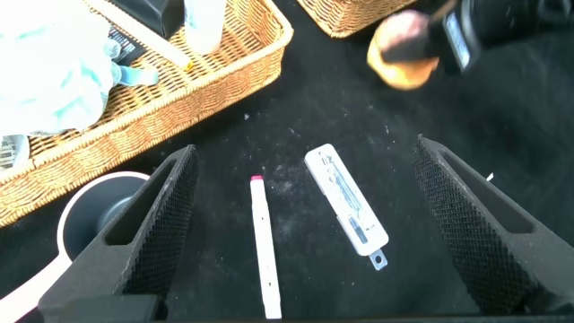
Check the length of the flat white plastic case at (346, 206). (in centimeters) 14.5 cm
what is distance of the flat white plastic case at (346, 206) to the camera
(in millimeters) 311 mm
